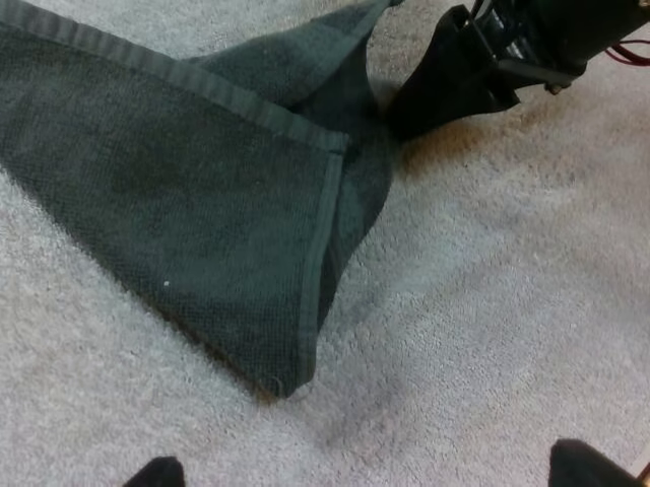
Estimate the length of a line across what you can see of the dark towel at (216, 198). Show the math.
Physical span: about 18.1 cm
Opposite edges: (36, 198), (384, 198)
Span in the image = 384 - 36 = 348 px
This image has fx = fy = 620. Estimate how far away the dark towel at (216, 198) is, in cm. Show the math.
Depth = focal length * physical span / span in the image = 620 * 18.1 / 348 = 32.2 cm
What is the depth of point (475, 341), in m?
0.338
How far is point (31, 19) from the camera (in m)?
0.329
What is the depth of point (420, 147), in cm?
38.6
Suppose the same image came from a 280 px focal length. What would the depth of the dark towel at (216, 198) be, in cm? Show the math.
Depth = focal length * physical span / span in the image = 280 * 18.1 / 348 = 14.6 cm
